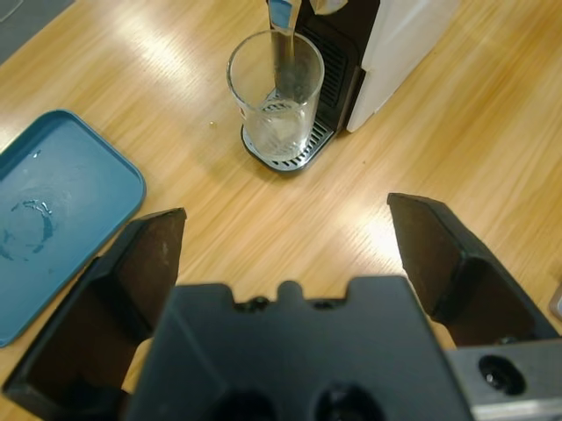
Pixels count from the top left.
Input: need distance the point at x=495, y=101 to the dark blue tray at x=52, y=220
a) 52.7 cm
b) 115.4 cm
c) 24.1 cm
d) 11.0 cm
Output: a
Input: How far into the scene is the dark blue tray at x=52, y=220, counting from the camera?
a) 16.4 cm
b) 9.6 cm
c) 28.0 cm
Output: c
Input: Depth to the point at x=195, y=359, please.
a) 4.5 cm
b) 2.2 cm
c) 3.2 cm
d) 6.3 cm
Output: a
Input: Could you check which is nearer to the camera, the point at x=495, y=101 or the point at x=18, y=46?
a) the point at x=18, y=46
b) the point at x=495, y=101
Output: b
